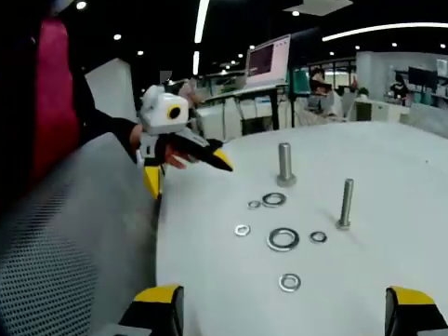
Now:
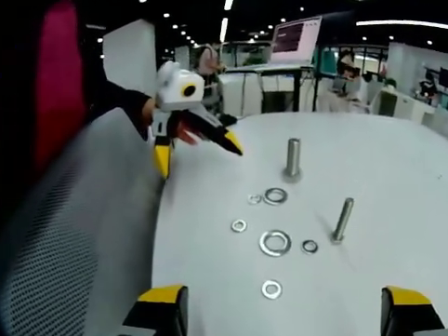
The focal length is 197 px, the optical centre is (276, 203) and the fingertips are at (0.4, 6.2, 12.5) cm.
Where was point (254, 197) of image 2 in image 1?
[252, 203]
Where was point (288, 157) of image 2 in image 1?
[280, 163]
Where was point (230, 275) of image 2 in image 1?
[242, 275]
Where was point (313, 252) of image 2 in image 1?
[323, 241]
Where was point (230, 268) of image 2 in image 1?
[240, 269]
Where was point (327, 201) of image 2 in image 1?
[327, 195]
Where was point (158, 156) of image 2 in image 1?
[148, 177]
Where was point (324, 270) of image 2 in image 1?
[337, 256]
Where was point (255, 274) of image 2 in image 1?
[266, 270]
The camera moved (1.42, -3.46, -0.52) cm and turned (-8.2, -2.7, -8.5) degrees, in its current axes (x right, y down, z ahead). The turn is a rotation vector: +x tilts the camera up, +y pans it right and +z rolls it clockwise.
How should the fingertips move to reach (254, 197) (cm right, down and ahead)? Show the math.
Match in image 1: (252, 203)
Lens distortion: small
Without the rotation = (252, 203) rotated by (8.2, 2.7, 8.5) degrees = (264, 172)
Shift in y = 172 − 197 = -25 px
Pixels from centre = 172 − 203 = -31 px
Depth = (focal length × move down − pixels from centre × move ahead) ÷ shift = (197 × (-3.46) − (-31) × (-0.52)) ÷ (-25) = (-681.62 − 16.12) ÷ (-25) = -697.74 ÷ (-25) = 27.9 cm
Right of the camera = (x − centre x) × depth ÷ focal length = (254 − 276) × 27.9 ÷ 197 = -3.1 cm
Down from the camera = (y − centre y) × depth ÷ focal length = (197 − 203) × 27.9 ÷ 197 = -0.8 cm
From the fingertips = (right, down, depth) − fingertips = (-3.1, -0.8, 27.9) − (0.4, 6.2, 12.5) = (-3.5, -7.0, 15.4) cm
Between the fingers? no
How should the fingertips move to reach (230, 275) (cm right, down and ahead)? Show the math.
Match in image 1: (242, 275)
Lens distortion: small
Without the rotation = (242, 275) rotated by (8.2, 2.7, 8.5) degrees = (245, 239)
Shift in y = 239 − 275 = -36 px
Pixels from centre = 239 − 203 = 36 px
Depth = (focal length × move down − pixels from centre × move ahead) ÷ shift = (197 × (-3.46) − 36 × (-0.52)) ÷ (-36) = (-681.62 − (-18.72)) ÷ (-36) = -662.9 ÷ (-36) = 18.4 cm
Right of the camera ≈ -4.5 cm
Down from the camera ≈ 7.2 cm
From the fingertips = (right, down, depth) − fingertips = (-4.5, 7.2, 18.4) − (0.4, 6.2, 12.5) = (-4.9, 1.0, 5.9) cm
Between the fingers? no
